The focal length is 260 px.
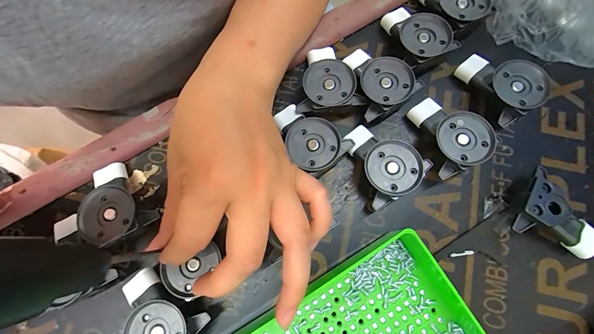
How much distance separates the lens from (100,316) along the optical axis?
0.21m

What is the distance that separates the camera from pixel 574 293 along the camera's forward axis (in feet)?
0.66

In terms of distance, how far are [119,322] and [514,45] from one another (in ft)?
1.36

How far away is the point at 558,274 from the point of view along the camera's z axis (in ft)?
0.67

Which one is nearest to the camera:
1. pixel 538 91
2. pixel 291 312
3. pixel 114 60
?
pixel 291 312

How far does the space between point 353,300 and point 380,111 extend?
14.7 centimetres

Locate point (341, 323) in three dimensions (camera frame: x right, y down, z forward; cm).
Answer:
(3.2, 11.3, 19.0)

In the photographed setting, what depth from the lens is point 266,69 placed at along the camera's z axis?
0.581ft

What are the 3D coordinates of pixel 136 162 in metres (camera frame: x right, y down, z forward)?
(-0.143, -0.004, 0.234)

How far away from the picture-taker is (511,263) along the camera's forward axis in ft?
0.68

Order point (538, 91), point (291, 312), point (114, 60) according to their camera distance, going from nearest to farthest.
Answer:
point (291, 312), point (114, 60), point (538, 91)

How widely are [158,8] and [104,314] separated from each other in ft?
0.77

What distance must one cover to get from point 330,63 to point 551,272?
0.24 metres

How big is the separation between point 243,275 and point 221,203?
1.55 inches

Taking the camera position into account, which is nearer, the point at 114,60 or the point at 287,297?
the point at 287,297

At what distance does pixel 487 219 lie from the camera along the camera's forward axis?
0.700 ft

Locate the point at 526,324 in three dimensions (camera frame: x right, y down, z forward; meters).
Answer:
(0.171, 0.117, 0.198)

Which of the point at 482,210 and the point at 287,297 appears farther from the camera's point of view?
the point at 482,210

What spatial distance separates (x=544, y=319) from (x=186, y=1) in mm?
350

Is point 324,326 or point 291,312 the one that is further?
point 324,326

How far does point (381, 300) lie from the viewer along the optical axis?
0.19m

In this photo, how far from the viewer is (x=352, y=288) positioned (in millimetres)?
194

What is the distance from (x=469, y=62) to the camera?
237mm
